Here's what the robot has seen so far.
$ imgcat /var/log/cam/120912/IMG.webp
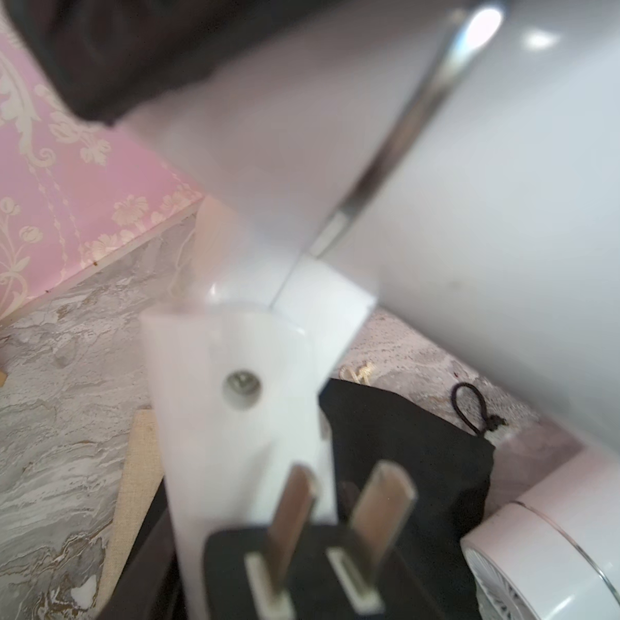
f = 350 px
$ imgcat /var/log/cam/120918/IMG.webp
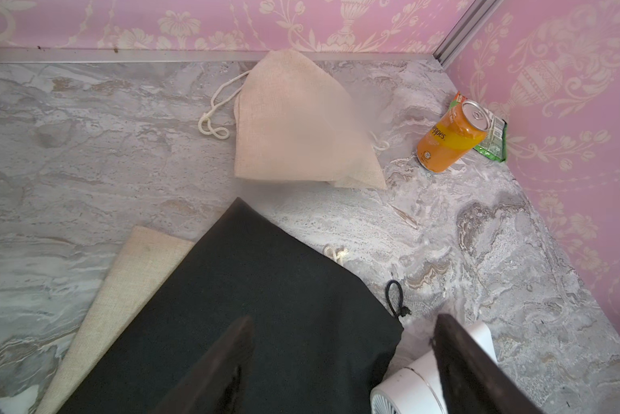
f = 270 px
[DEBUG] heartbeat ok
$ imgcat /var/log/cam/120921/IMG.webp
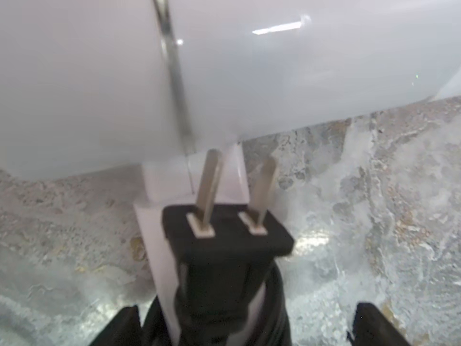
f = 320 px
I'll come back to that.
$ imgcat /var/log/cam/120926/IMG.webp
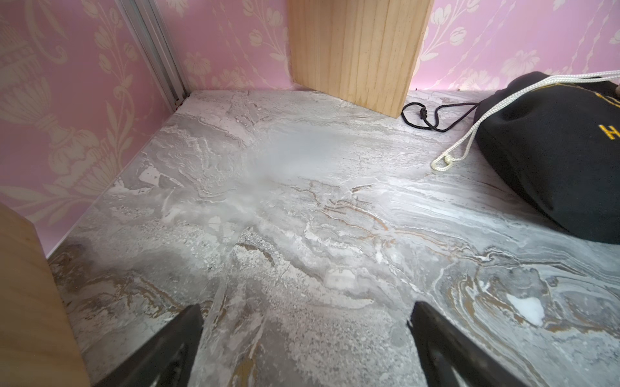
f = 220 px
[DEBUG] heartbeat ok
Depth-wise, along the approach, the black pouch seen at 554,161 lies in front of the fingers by 8 cm.
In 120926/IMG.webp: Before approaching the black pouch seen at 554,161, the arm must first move 17 cm right and 4 cm up.
